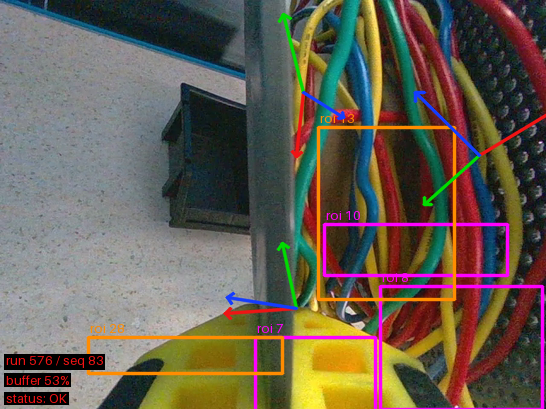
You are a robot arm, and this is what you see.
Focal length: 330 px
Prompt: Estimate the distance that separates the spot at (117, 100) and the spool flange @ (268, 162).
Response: Approximately 47.2 centimeters

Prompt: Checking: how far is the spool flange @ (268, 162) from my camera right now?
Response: Approximately 4.8 centimeters

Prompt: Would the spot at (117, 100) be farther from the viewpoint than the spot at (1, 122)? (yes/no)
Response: Yes

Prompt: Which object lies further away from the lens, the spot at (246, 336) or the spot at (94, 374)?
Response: The spot at (94, 374)

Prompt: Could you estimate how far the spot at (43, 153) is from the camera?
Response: Approximately 35.9 centimeters

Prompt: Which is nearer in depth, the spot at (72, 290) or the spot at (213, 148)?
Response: The spot at (72, 290)

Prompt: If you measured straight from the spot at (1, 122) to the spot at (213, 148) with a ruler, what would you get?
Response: Approximately 24.9 centimeters

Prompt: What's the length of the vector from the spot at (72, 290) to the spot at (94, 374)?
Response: Approximately 7.9 centimeters

